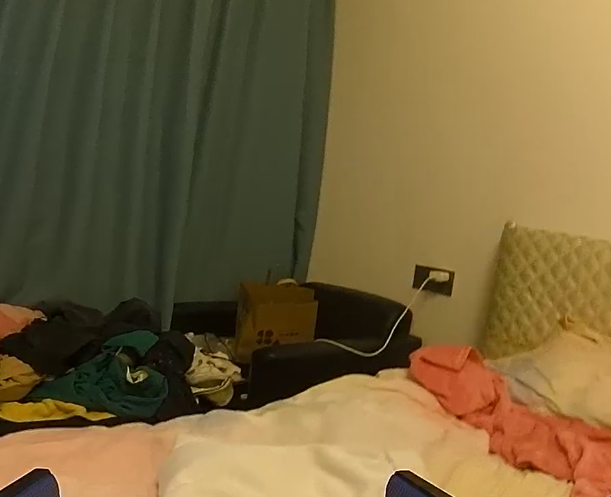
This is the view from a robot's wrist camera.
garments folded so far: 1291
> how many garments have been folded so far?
1291 garments have been folded so far.
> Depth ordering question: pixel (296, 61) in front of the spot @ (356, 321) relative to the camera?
no
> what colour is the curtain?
the curtain is a dull blue-green.
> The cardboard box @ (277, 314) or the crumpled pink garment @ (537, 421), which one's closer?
the crumpled pink garment
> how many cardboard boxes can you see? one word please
one
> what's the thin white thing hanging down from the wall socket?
a white power cable
